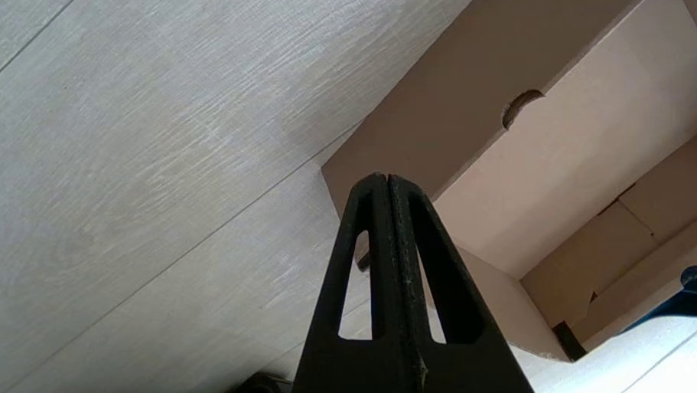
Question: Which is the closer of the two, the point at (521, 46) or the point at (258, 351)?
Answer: The point at (521, 46)

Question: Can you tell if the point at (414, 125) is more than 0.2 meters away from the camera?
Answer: Yes

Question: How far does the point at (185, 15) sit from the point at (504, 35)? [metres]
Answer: Approximately 0.200 meters

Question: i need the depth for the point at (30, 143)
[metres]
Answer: Approximately 0.339 meters

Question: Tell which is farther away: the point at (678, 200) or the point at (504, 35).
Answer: The point at (678, 200)

